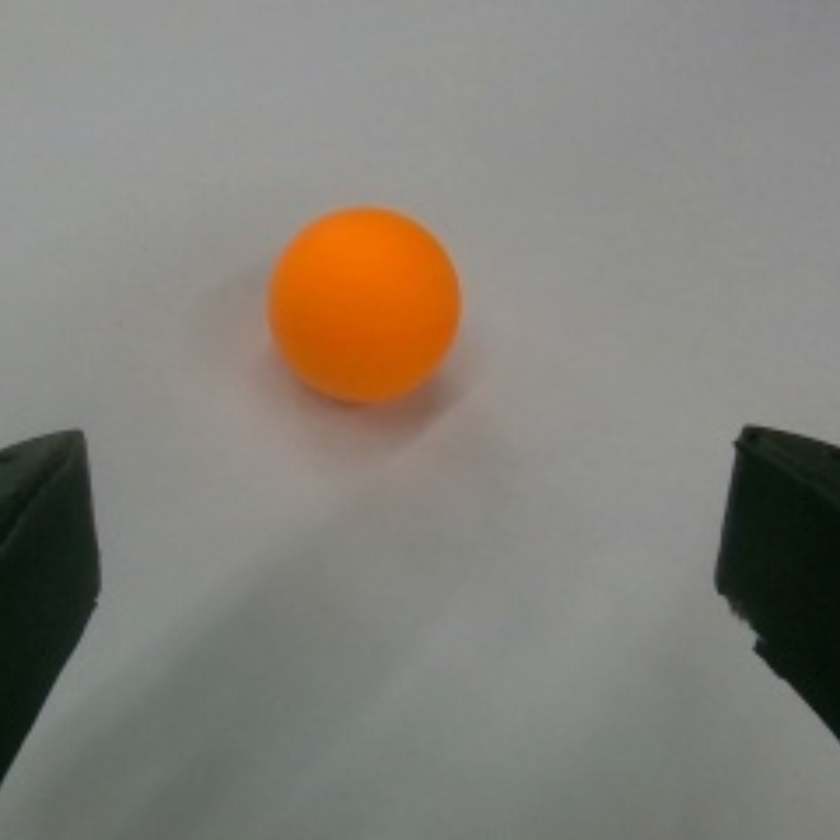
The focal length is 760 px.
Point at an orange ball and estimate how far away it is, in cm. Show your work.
Position in the image: (365, 288)
Endpoints: (297, 238), (433, 374)
Span in pixels = sqrt((433 - 297)^2 + (374 - 238)^2) = 192 px
True span ≈ 3.8 cm
Depth = focal length * true span / span in pixels = 760 * 3.8 / 192 = 15.0 cm
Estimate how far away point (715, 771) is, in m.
0.135
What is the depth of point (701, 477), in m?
0.171
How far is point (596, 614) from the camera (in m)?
0.149
